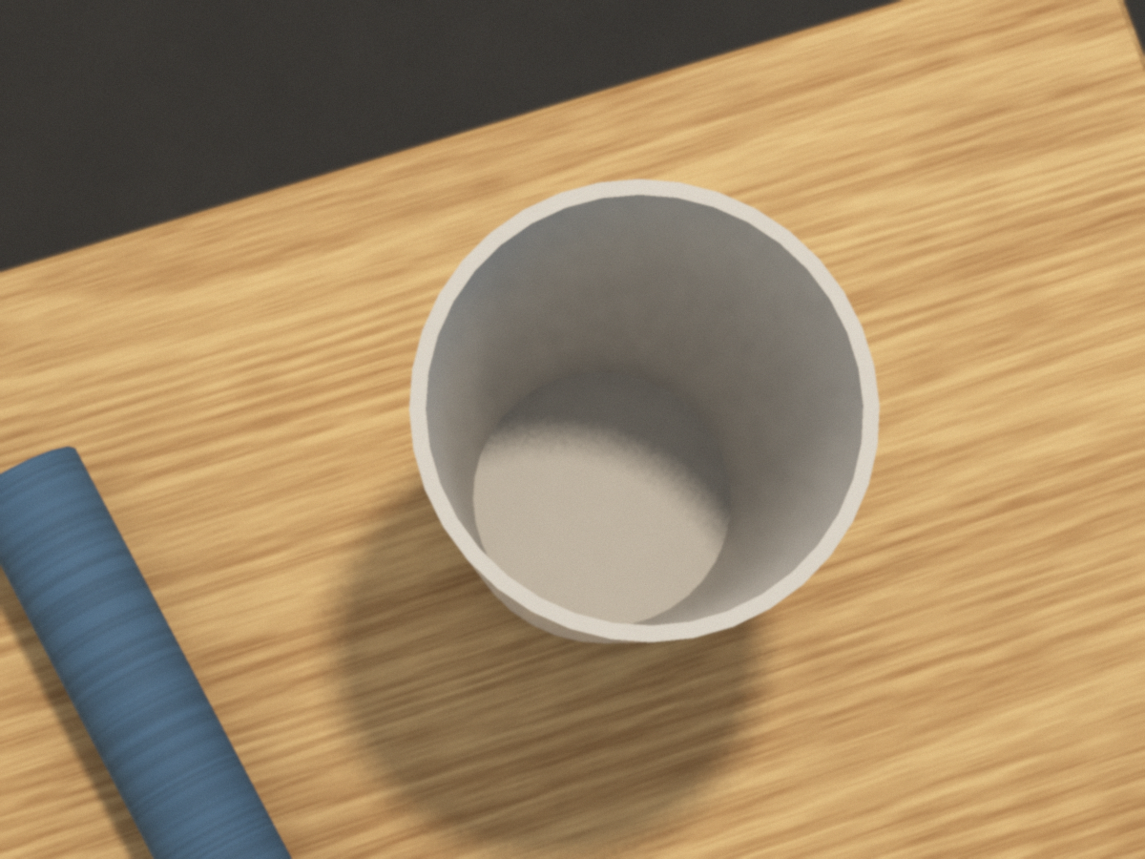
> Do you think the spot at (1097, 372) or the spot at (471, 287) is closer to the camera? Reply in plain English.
The spot at (471, 287).
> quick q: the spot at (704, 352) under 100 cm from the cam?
yes
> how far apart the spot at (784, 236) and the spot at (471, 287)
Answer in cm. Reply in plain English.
Approximately 6.0 cm.
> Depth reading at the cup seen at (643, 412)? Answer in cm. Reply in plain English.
Looks like 72.7 cm.
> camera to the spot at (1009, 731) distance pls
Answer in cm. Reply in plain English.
It's about 72.3 cm away.
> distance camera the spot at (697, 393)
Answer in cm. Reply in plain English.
Looks like 71.8 cm.
